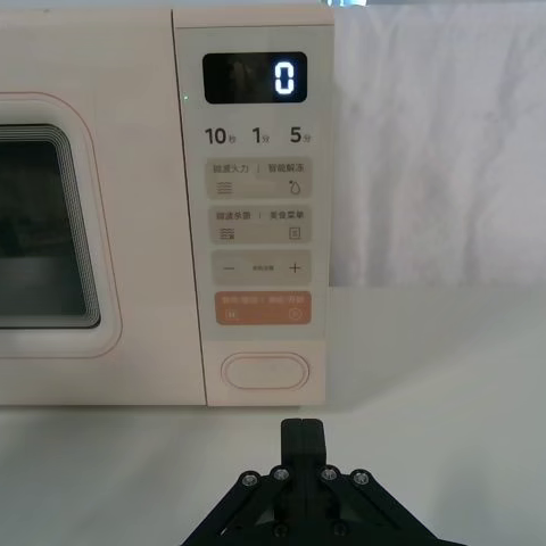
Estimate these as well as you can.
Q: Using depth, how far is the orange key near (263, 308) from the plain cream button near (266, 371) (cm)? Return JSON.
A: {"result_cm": 4.5}
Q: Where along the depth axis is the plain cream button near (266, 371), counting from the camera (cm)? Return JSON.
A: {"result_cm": 29.0}
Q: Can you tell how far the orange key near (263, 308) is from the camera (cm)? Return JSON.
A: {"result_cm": 27.2}
